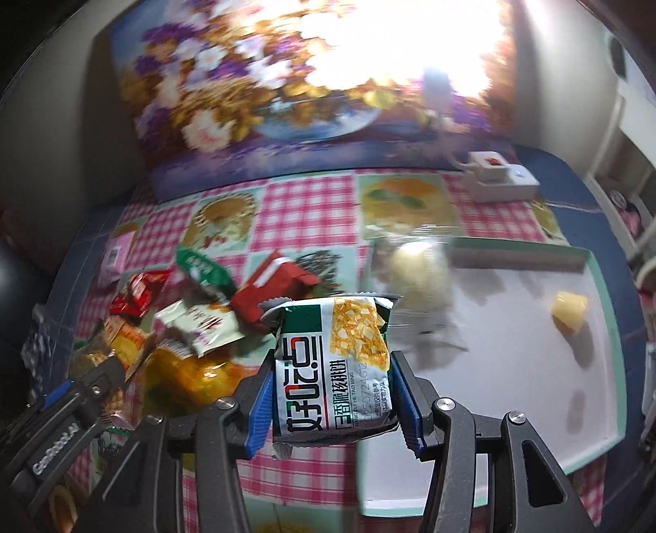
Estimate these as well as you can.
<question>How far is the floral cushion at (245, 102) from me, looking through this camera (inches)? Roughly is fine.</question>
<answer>10</answer>
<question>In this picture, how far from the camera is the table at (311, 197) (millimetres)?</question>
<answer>308</answer>
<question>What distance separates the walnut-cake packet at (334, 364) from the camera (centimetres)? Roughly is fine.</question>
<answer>10</answer>
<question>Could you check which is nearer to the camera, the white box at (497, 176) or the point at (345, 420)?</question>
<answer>point at (345, 420)</answer>
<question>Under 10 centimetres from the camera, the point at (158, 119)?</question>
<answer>No.</answer>
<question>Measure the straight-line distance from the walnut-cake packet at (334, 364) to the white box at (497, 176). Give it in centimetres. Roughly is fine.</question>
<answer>30</answer>
